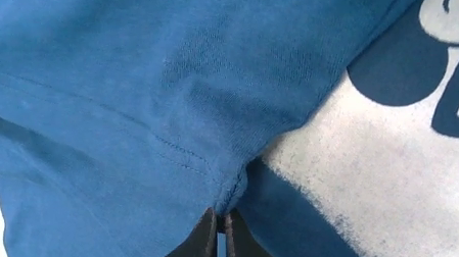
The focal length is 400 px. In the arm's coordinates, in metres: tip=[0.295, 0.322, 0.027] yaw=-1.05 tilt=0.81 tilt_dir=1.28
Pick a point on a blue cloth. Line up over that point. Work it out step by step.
Blue cloth: pixel (144, 50)
Spot straight below the gripper: (221, 216)
Error right in the picture ~ -0.039 m
Error up in the picture ~ 0.058 m
Picture right, in the arm's axes = (cos(yaw), sin(yaw)) = (cos(-1.05), sin(-1.05)) = (0.498, -0.867)
Picture up, in the arm's axes = (-sin(yaw), cos(yaw)) = (0.867, 0.498)
Move = error right * picture right + error up * picture up = -0.039 * (0.498, -0.867) + 0.058 * (0.867, 0.498) = (0.031, 0.063) m
Target = tip + move = (0.295, 0.322) + (0.031, 0.063) = (0.326, 0.385) m
Length of the move = sqrt(0.031**2 + 0.063**2) = 0.070 m
Lined up before the move (within 0.02 m)? 0.070 >= 0.02, so no
